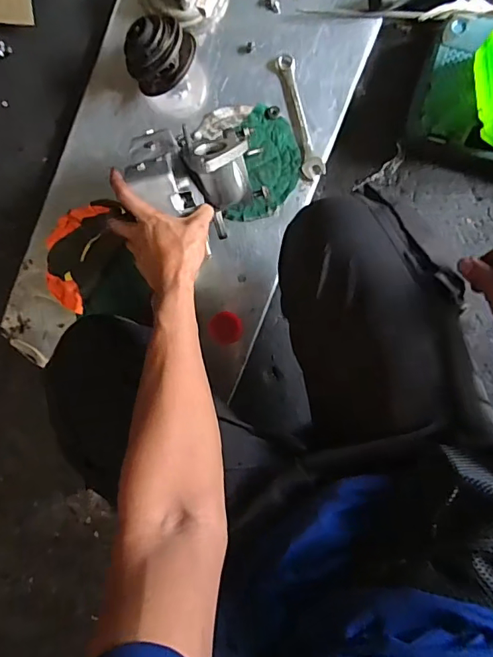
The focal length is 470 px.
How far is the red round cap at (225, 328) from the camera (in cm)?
76.2
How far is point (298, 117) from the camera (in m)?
0.747
